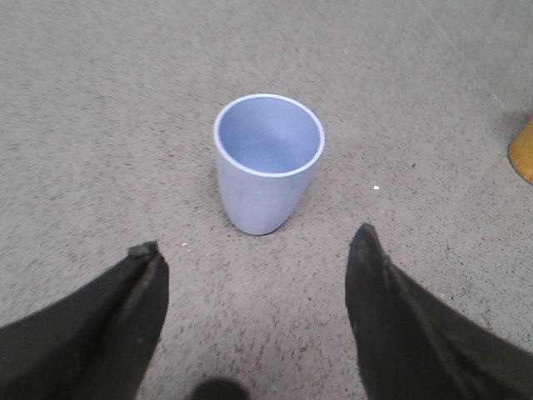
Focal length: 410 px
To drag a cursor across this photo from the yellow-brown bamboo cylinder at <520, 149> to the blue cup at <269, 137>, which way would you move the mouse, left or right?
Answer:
Left.
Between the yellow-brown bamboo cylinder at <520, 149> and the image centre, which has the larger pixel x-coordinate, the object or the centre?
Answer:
The object.
